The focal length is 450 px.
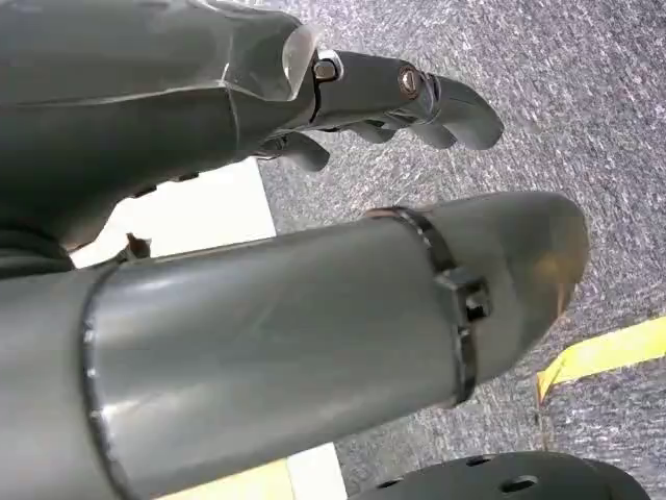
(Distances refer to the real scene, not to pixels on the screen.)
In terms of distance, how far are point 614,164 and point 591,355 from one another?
25.1 centimetres

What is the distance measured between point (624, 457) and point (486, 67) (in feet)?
1.90

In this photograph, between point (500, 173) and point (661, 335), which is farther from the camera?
point (500, 173)

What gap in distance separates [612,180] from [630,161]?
29 millimetres

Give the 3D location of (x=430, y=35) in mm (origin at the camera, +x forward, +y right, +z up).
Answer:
(733, 162, 355)

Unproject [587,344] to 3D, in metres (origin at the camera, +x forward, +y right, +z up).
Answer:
(0.563, 0.341, -0.127)

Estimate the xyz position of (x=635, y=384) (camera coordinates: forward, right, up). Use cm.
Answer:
(51.6, 37.8, -16.9)

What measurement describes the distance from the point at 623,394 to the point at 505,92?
0.45 meters

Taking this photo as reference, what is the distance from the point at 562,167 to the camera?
0.57 metres

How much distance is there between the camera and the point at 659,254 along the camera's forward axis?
1.578ft

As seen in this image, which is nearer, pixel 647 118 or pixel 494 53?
pixel 647 118

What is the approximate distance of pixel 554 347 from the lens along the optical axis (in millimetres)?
606

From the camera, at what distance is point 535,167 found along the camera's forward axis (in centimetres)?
60.4

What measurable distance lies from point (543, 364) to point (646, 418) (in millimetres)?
145

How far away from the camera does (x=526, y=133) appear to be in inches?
24.06

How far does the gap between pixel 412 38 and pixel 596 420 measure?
66.7 centimetres

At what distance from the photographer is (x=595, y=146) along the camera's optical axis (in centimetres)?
53.2

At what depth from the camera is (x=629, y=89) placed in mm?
493

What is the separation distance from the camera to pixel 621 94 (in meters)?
0.50

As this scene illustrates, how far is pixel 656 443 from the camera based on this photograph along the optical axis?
504 mm
